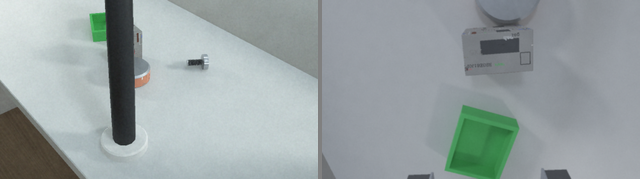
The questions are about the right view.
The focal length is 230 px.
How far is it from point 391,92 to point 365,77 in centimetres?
4.4

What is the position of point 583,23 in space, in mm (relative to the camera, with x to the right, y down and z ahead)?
(141, -91, 317)

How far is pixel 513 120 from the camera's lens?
357mm

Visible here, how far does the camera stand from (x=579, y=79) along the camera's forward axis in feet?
1.13

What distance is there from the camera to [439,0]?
1.004 feet

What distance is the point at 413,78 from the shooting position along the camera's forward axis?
13.43 inches

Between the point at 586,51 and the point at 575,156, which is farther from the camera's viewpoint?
the point at 575,156

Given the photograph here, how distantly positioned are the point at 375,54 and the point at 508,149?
24.0 centimetres

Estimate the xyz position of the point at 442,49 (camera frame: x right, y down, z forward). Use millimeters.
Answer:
(-54, -57, 327)

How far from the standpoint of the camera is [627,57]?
33.3 centimetres

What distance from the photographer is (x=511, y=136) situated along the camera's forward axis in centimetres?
34.2

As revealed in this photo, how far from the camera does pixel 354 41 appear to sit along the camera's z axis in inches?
12.72

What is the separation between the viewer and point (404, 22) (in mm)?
315

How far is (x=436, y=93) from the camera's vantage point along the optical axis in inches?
13.74

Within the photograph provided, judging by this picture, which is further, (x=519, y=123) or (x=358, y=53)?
(x=519, y=123)

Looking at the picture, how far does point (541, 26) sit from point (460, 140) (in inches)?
8.37

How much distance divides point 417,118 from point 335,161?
0.17 metres

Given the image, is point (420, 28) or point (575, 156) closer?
point (420, 28)

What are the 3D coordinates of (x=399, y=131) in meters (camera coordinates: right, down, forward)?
(-0.131, 0.068, 0.370)

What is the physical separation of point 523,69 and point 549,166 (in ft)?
0.74

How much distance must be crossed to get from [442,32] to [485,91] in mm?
107
